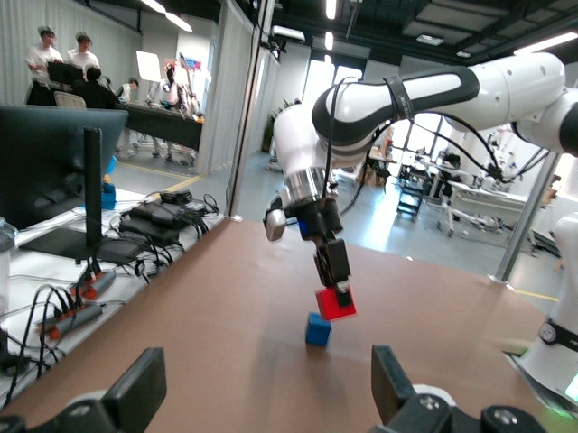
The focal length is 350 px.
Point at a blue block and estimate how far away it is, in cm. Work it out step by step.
Position in the image: (317, 329)
Opposite edges: (306, 326), (330, 332)
Size in the image = sqrt((330 - 306)^2 + (332 - 326)^2) = 25 px
Real size ≈ 5.4 cm
Distance = focal length * real size / size in the image = 350 * 5.4 / 25 = 75.6 cm
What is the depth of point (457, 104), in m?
0.55
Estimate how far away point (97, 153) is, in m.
0.93
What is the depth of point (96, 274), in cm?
81.0
